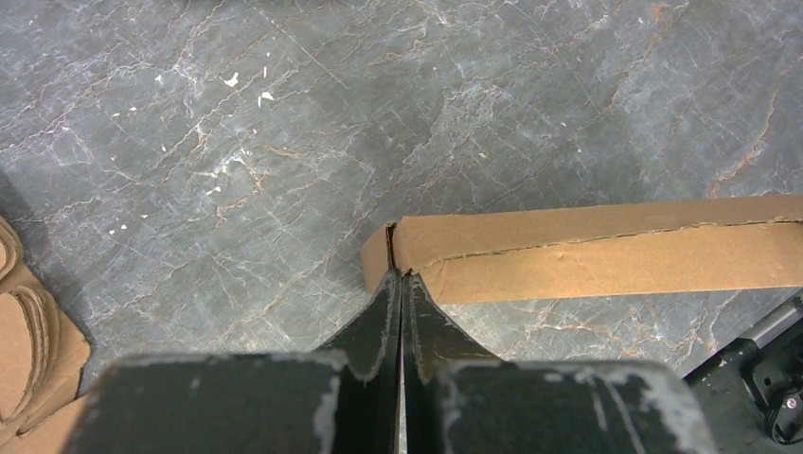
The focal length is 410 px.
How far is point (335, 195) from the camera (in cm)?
28.1
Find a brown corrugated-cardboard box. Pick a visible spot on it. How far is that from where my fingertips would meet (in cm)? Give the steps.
Where the fingertips would meet: pixel (402, 279), depth ≈ 14.9 cm
Brown corrugated-cardboard box: pixel (721, 243), depth ≈ 17.0 cm
Ahead = object depth − fingertip depth = 17.0 − 14.9 = 2.1 cm
Right of the fingertips ≈ 13.3 cm
Down from the fingertips ≈ -1.2 cm
Distance = √(ahead² + right² + down²) = √(2.1² + 13.3² + (-1.2)²) = 13.5 cm
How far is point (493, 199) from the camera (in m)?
0.30
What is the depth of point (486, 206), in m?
0.30
